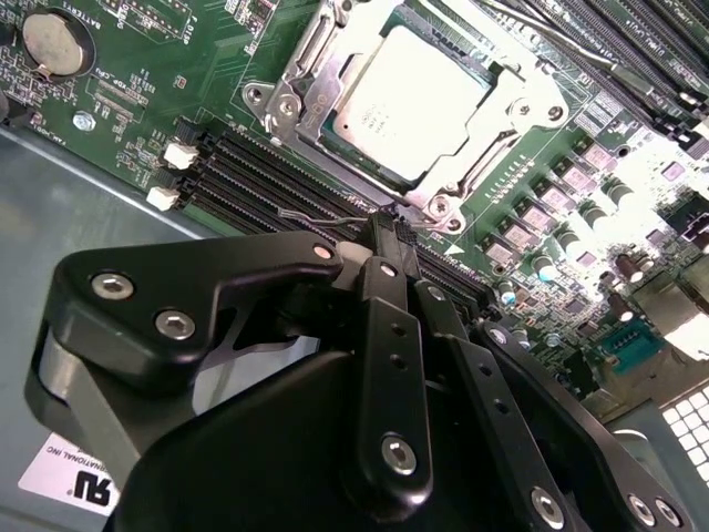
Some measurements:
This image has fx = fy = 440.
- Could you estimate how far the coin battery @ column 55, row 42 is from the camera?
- Roughly 14.9 cm.
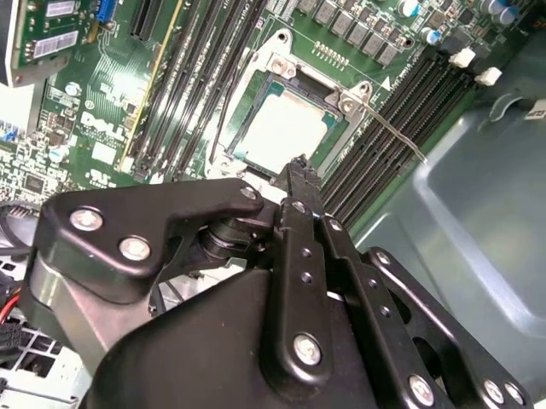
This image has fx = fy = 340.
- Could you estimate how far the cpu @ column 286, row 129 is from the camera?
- Roughly 20.3 cm.
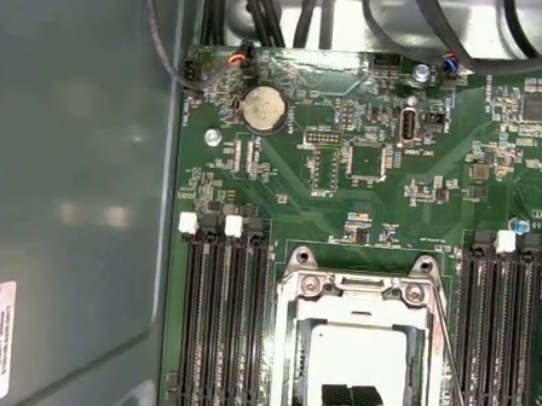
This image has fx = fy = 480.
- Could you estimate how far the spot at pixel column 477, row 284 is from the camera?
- Roughly 20.4 cm.
